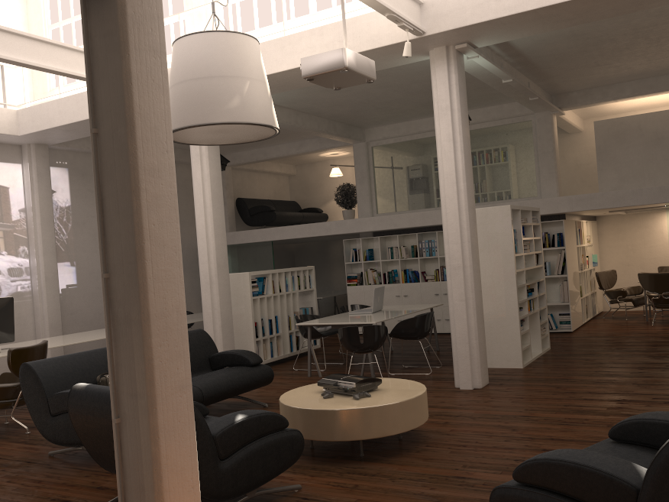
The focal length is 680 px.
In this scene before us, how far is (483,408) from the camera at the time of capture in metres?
8.60

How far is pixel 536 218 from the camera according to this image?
1265 cm

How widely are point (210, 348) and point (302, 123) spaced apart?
6.61 metres

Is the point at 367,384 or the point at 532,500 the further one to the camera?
the point at 367,384

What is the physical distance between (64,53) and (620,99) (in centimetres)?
1123

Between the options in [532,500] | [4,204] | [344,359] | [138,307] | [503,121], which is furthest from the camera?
[503,121]

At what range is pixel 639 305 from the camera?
649 inches

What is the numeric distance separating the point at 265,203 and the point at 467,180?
1228 centimetres

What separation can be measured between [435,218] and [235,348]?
575cm

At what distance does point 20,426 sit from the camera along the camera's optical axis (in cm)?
967

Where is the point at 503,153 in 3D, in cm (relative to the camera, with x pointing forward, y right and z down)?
(1608, 402, -232)

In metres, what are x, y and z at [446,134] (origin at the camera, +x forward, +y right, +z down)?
(9.86, 1.63, -1.69)

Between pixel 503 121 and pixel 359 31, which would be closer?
pixel 359 31

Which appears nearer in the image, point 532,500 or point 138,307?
point 532,500

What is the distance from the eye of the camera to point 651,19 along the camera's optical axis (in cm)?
1039

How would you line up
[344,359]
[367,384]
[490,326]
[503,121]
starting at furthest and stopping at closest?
[503,121] → [344,359] → [490,326] → [367,384]

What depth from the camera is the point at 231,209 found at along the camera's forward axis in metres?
20.3

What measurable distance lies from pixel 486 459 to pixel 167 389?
3507 mm

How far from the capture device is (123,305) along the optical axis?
14.4 ft

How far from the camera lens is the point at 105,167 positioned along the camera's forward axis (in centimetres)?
443

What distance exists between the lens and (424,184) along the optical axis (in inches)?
674

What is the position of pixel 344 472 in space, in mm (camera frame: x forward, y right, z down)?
(6484, 99, 2126)

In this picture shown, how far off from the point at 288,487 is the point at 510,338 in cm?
625
